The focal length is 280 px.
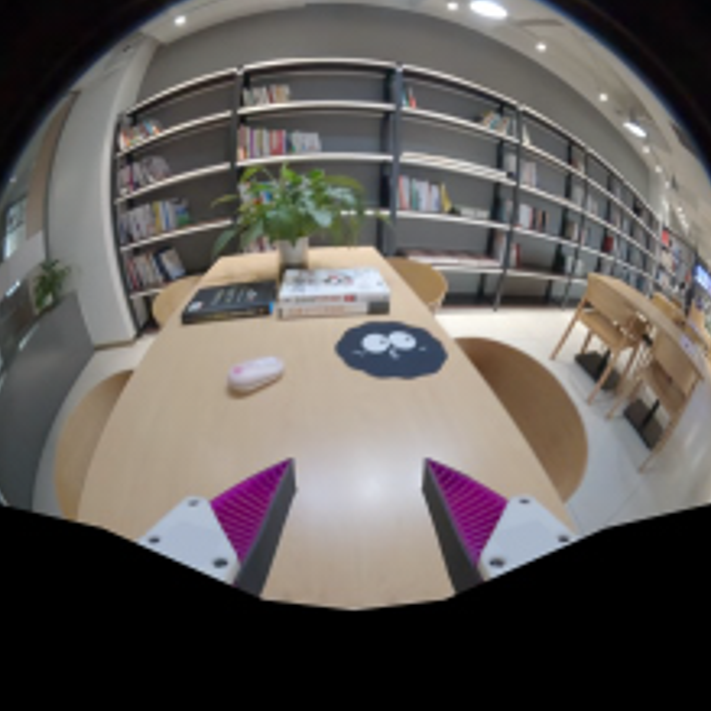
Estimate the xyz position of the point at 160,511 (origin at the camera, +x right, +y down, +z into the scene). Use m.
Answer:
(-0.248, 0.200, 0.252)

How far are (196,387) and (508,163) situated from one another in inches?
106.72

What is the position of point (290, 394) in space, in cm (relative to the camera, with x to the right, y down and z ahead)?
(-10.5, 6.3, 44.9)

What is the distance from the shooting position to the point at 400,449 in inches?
14.51

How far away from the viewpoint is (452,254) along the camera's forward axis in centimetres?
231.3

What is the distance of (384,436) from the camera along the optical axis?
0.386 m

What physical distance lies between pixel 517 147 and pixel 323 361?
2.506 m

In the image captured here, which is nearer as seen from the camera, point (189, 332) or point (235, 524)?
point (235, 524)

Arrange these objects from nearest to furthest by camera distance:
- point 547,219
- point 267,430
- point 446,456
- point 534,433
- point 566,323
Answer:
point 446,456 → point 267,430 → point 534,433 → point 547,219 → point 566,323

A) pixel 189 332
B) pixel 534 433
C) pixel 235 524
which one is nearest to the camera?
pixel 235 524

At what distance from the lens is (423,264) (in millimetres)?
1079

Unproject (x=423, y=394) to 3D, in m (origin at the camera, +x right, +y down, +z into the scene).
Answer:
(0.112, 0.064, 0.458)

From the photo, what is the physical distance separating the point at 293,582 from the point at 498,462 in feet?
0.998

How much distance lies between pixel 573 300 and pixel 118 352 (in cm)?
514.3

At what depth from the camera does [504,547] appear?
0.067m

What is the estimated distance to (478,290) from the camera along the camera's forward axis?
2722mm

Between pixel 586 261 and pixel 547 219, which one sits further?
pixel 586 261

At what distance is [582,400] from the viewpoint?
58.21 inches

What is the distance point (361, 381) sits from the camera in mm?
482

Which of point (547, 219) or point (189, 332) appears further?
point (547, 219)

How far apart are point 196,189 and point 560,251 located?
3741 millimetres

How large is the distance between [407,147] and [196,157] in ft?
5.565

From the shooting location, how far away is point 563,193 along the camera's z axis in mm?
2053
